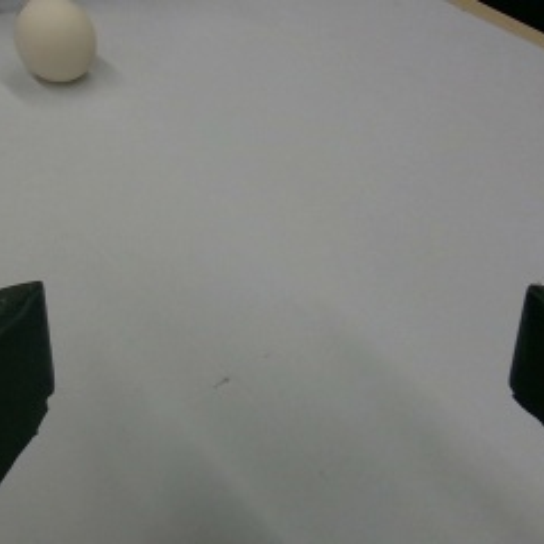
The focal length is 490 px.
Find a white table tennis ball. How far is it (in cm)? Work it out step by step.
Location: (55, 37)
Endpoints: (17, 40), (94, 40)
Apparent size = 94 − 17 = 77 px
Physical size ≈ 3.6 cm
Depth = focal length × physical size ÷ apparent size = 490 × 3.6 ÷ 77 = 22.9 cm
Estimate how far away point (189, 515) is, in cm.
13.9
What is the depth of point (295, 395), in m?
0.17
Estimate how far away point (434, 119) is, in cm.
29.0
